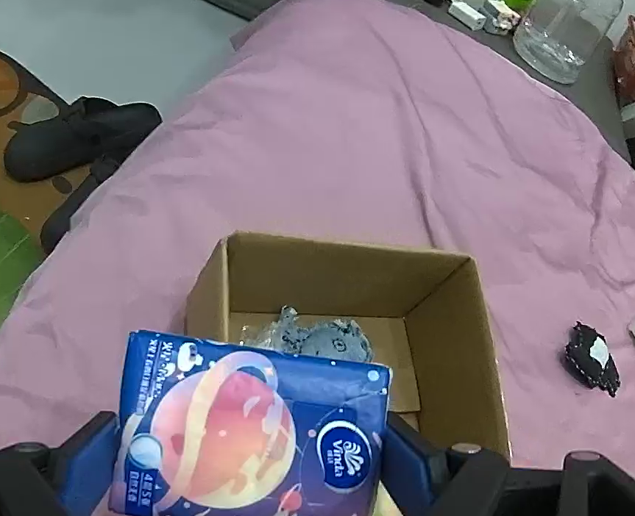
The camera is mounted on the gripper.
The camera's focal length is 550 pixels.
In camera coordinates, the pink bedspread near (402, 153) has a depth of 48.4cm.
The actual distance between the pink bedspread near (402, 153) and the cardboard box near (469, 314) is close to 20.5cm.
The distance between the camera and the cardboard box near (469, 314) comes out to 32.4cm.
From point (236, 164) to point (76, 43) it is 90.6cm.
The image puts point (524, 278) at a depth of 46.6cm.
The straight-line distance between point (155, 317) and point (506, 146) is 39.9cm.
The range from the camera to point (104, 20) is 114.6cm.
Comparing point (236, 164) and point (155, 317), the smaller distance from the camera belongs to point (155, 317).
